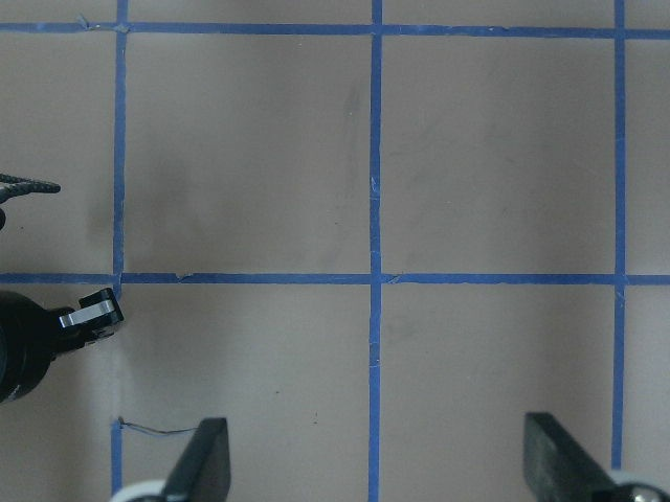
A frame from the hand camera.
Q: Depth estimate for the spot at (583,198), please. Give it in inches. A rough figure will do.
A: 19in
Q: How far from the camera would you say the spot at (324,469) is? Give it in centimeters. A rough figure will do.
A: 47cm
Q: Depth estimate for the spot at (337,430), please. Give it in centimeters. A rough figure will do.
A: 47cm
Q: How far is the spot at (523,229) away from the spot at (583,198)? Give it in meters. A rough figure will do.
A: 0.07m
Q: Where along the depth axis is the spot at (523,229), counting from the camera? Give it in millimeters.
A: 470mm
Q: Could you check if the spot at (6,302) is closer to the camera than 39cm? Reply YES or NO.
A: YES
